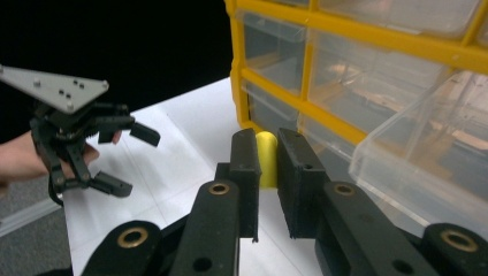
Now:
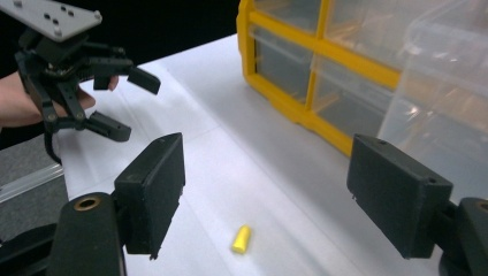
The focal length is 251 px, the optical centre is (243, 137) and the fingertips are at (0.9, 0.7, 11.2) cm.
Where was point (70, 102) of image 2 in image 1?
[77, 164]
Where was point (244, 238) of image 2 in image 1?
out of view
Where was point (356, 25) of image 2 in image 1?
[337, 85]
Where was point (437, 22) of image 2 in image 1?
[384, 147]
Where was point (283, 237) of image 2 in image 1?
out of view
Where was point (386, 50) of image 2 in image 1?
[363, 114]
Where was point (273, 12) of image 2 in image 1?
[262, 68]
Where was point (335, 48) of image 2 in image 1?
[318, 111]
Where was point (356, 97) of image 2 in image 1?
[336, 152]
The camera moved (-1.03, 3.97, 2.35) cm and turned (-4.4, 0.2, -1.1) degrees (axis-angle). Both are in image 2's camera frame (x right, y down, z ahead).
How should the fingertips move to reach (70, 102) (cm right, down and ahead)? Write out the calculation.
In image 1: (77, 164)
Lens distortion: small
With the camera's turn undone = (77, 164) rotated by (4.4, -0.2, 1.1) degrees = (76, 141)
Disparity in y = 141 - 102 = 39 px
Pixels from centre = 141 - 137 = 4 px
Depth = (focal length * move down - pixels from centre * move ahead) / disparity = (251 * 3.97 - 4 * 2.35) / 39 = (996.47 - 9.4) / 39 = 987.07 / 39 = 25.3 cm
Right of the camera ≈ -17.6 cm
Down from the camera ≈ -3.5 cm
Offset = (right, down, depth) - fingertips = (-17.6, -3.5, 25.3) - (0.9, 0.7, 11.2) = (-18.5, -4.2, 14.1) cm
Between the fingers? no
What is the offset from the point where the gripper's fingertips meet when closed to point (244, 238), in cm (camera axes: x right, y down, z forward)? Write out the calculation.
In image 1: out of view, so can't triangulate
Estimated depth ≈ 22.7 cm
Right of the camera = (x - centre x) * depth / focal length = (244 - 243) * 22.7 / 251 = 0.1 cm
Down from the camera = (y - centre y) * depth / focal length = (238 - 137) * 22.7 / 251 = 9.1 cm
Offset = (right, down, depth) - fingertips = (0.1, 9.1, 22.7) - (0.9, 0.7, 11.2) = (-0.8, 8.4, 11.5) cm
Between the fingers? no
